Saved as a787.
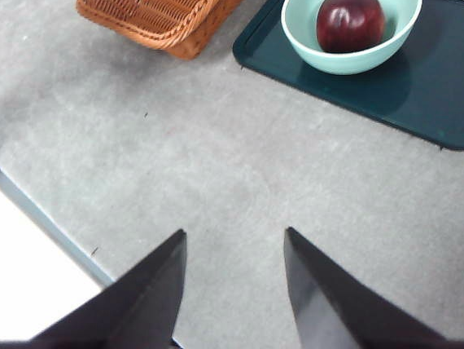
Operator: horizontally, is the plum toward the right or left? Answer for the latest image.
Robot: right
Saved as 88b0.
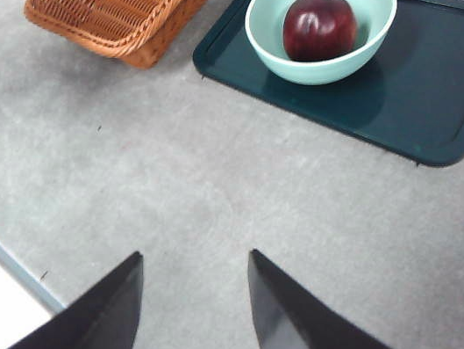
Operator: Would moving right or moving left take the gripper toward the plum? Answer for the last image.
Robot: right
